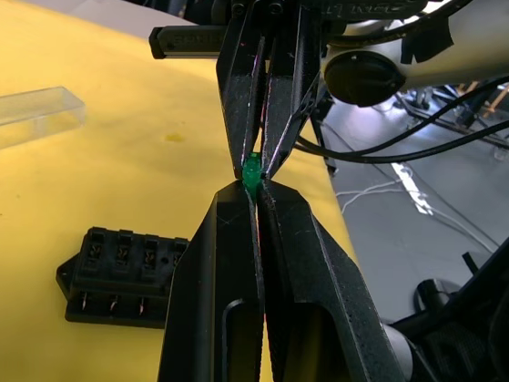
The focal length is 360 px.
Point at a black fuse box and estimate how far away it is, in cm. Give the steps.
Position in the image: (115, 283)
Endpoints: (115, 324), (125, 230)
Size in the image = sqrt((125 - 115)^2 + (324 - 230)^2) = 95 px
Real size ≈ 4.9 cm
Distance from the camera = focal length * real size / size in the image = 360 * 4.9 / 95 = 18.6 cm
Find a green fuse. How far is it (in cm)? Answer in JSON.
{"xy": [250, 170], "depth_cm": 9.6}
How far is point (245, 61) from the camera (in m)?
0.12
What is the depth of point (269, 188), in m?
0.09
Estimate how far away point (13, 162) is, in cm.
25.8
